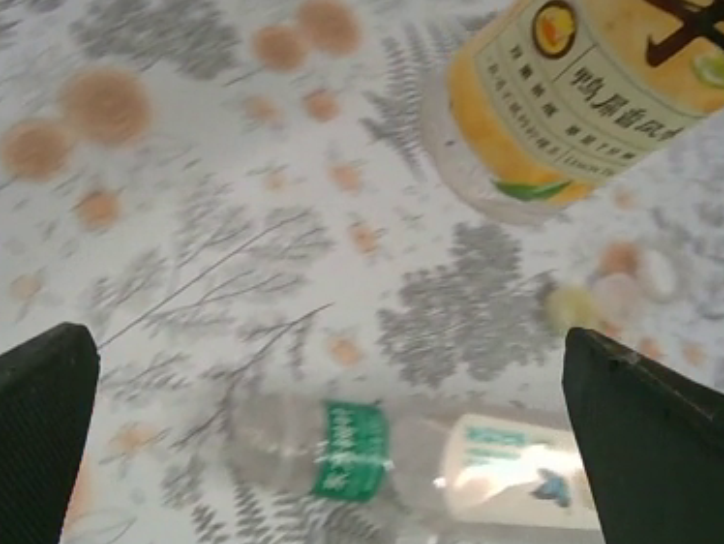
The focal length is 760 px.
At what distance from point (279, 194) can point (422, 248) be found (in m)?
0.086

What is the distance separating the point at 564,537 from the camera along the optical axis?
0.337 m

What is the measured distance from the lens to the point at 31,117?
13.05 inches

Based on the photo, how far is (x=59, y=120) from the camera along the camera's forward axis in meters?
0.337

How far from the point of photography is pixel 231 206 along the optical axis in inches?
14.46

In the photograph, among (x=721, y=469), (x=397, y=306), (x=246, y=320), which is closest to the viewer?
(x=721, y=469)

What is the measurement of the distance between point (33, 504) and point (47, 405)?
0.050 feet

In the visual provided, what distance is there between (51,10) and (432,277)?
0.235 meters

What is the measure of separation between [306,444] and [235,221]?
118 millimetres

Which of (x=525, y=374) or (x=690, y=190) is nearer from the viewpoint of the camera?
(x=525, y=374)

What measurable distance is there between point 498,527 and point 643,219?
0.274 m

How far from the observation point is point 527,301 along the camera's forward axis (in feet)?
1.445

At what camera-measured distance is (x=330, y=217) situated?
0.393 meters

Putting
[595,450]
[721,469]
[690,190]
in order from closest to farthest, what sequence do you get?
[721,469] < [595,450] < [690,190]

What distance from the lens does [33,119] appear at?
33.2 centimetres

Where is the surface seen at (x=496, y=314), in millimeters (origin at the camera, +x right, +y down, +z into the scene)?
(74, 23, 427)

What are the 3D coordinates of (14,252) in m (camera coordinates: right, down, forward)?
(-0.146, -0.008, 0.310)

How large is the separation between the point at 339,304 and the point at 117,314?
0.360 ft

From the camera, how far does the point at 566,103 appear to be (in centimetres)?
20.6

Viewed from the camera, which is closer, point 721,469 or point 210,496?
point 721,469

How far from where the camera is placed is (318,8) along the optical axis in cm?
43.6

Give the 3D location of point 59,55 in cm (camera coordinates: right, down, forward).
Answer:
(-14.4, -10.3, 34.7)

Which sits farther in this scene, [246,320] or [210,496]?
[246,320]
